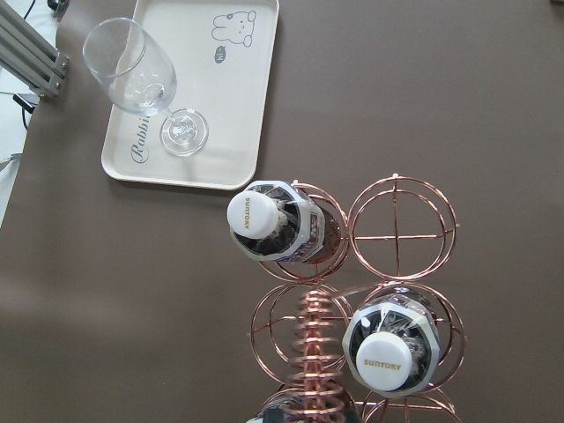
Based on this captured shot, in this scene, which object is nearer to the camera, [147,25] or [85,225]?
[85,225]

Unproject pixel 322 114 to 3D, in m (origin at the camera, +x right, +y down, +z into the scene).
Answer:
(0.054, -0.137, 0.563)

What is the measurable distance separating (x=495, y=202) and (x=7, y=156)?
782mm

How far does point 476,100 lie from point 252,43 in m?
0.32

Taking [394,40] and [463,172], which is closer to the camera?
[463,172]

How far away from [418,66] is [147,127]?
1.271 feet

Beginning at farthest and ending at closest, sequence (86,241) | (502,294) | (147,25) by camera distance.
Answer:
1. (147,25)
2. (86,241)
3. (502,294)

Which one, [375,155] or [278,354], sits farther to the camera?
[375,155]

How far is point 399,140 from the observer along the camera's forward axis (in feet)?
1.78

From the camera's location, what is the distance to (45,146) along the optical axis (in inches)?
23.50

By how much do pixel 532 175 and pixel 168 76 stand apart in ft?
1.49

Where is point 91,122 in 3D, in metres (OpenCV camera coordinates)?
(-0.279, -0.134, 0.598)

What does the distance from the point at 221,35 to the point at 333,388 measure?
50.9 cm

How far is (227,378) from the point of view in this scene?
0.50 m

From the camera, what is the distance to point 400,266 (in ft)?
1.67

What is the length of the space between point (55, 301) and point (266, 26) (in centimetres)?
48.3

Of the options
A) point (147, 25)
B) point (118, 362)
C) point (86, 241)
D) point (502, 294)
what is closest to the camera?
point (502, 294)

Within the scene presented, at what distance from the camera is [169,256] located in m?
0.54

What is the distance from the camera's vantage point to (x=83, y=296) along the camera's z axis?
544 mm

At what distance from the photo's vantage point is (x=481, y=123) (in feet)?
1.76

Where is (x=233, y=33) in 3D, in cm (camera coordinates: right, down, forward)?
(-7.1, -26.5, 60.3)

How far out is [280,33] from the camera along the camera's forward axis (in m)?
0.60

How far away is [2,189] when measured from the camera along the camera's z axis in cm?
70.5
